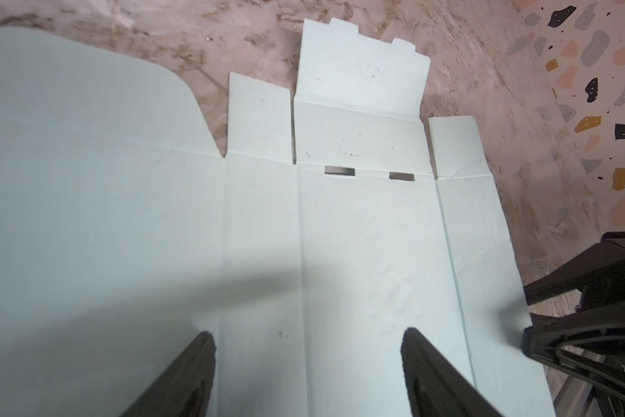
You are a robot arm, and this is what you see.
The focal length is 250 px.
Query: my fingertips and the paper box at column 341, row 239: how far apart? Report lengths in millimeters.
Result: 62 mm.
